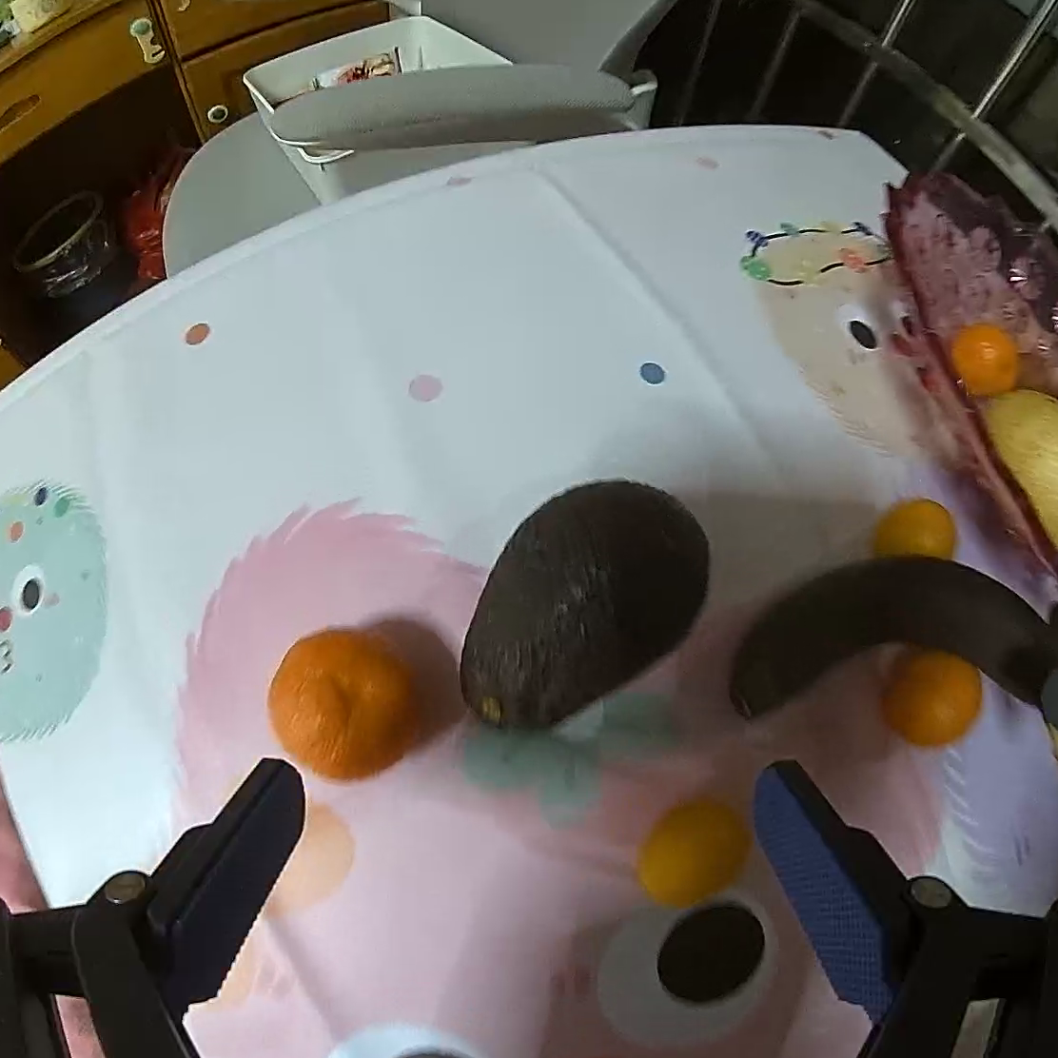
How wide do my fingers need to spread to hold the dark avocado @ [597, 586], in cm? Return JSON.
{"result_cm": 5.0}

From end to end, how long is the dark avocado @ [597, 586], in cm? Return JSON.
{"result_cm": 7.9}

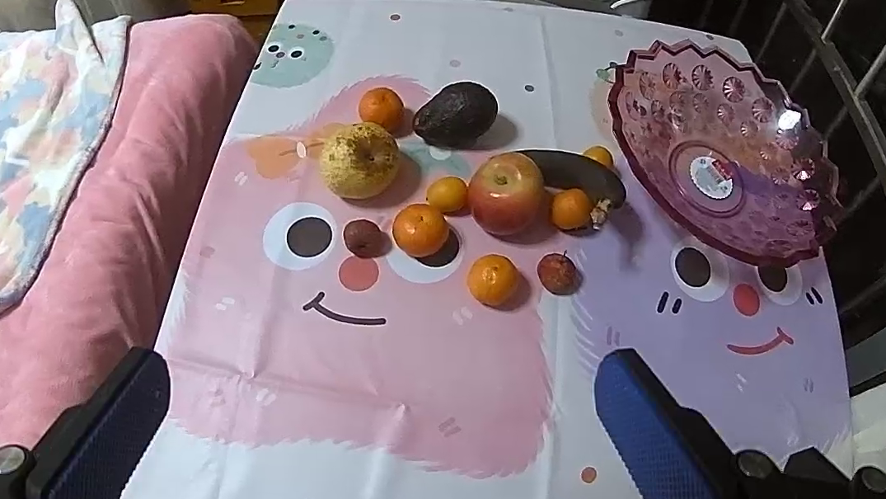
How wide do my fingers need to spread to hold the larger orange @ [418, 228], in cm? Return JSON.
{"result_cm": 4.5}

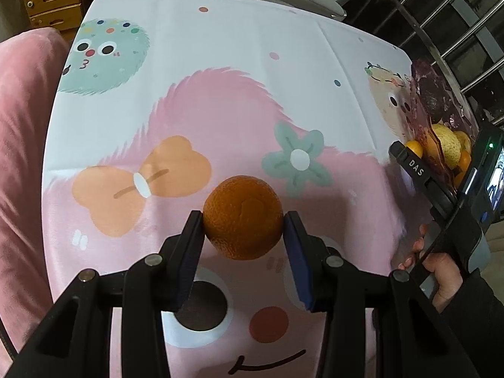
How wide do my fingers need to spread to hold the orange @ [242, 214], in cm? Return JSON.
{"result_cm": 3.8}

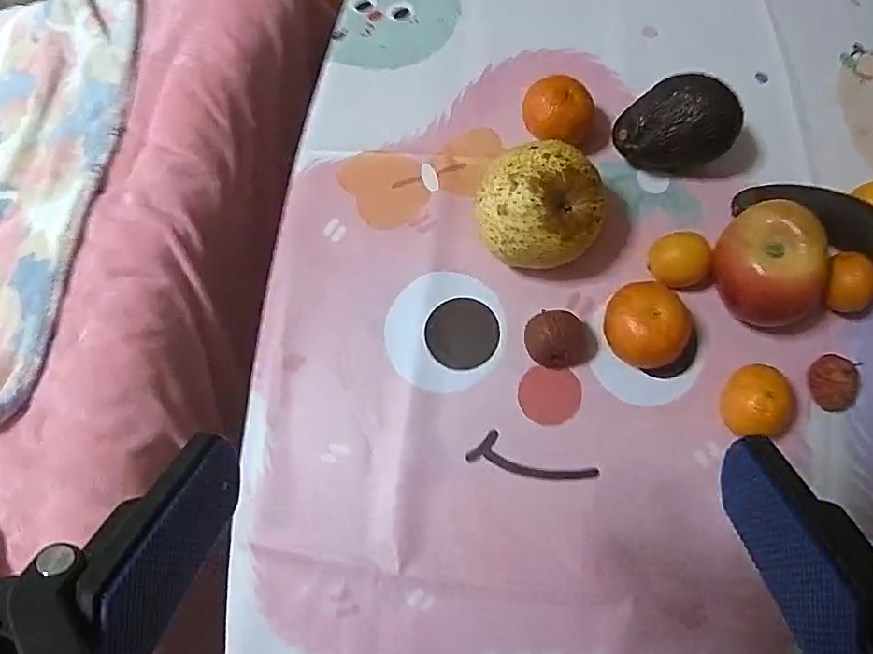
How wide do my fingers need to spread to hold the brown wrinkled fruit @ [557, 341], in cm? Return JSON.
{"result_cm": 3.5}

